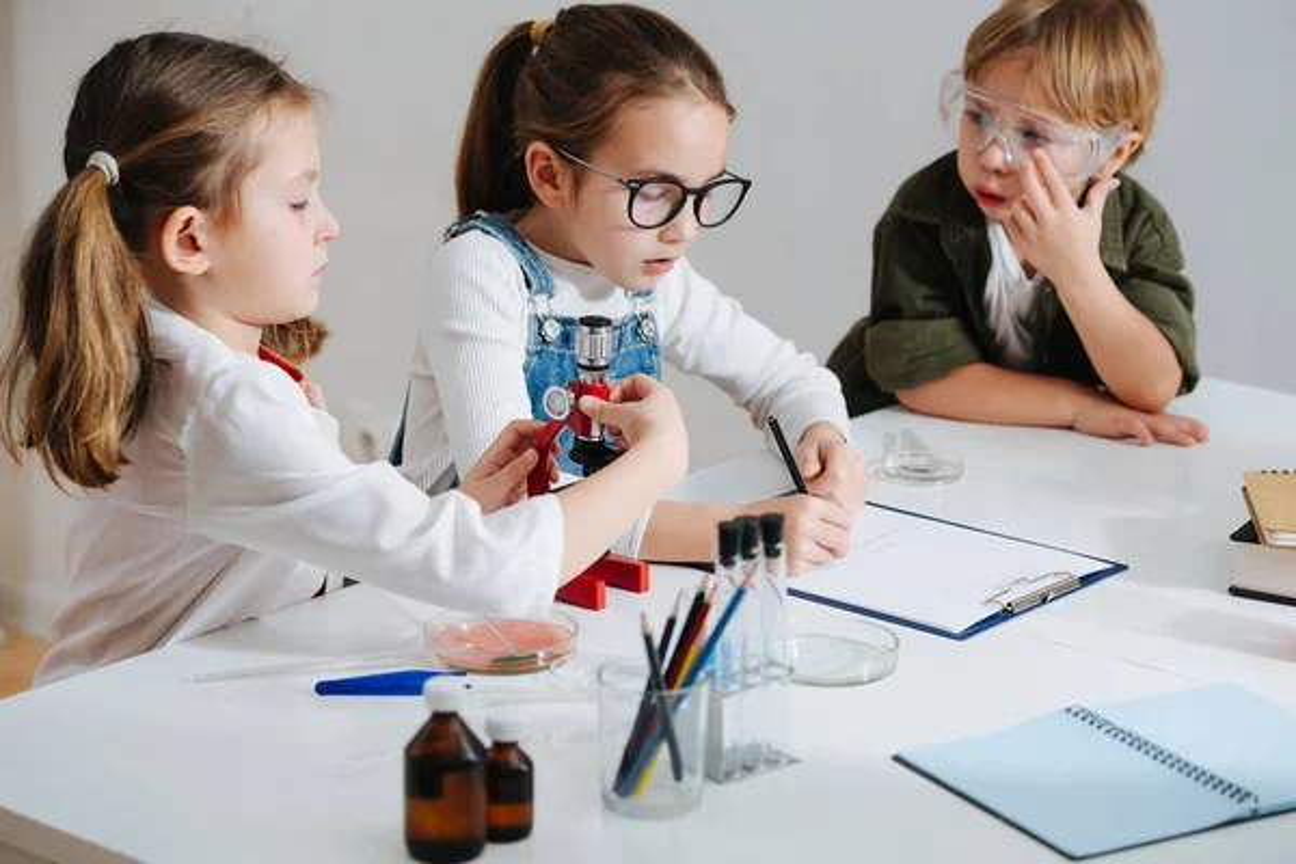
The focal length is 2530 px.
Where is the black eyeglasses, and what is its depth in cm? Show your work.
Position in the image: (675, 197)
Endpoints: (560, 152), (739, 204)
Apparent size = sqrt((739 - 560)^2 + (204 - 152)^2) = 186 px
Actual size ≈ 14.5 cm
Distance = focal length * actual size / apparent size = 2530 * 14.5 / 186 = 197.2 cm
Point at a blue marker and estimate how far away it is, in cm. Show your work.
Position in the image: (385, 683)
Endpoints: (316, 690), (465, 675)
Apparent size = sqrt((465 - 316)^2 + (690 - 675)^2) = 150 px
Actual size ≈ 9.2 cm
Distance = focal length * actual size / apparent size = 2530 * 9.2 / 150 = 155.2 cm
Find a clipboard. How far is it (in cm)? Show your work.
Position in the image: (1005, 597)
Endpoints: (789, 592), (1126, 567)
Apparent size = sqrt((1126 - 789)^2 + (592 - 567)^2) = 338 px
Actual size ≈ 23.6 cm
Distance = focal length * actual size / apparent size = 2530 * 23.6 / 338 = 176.7 cm
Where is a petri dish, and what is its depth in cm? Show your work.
Position in the image: (500, 642)
Endpoints: (424, 642), (575, 642)
Apparent size = 575 - 424 = 151 px
Actual size ≈ 9.9 cm
Distance = focal length * actual size / apparent size = 2530 * 9.9 / 151 = 165.9 cm
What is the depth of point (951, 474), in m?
2.08
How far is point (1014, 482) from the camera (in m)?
2.08
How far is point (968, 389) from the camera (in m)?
2.29
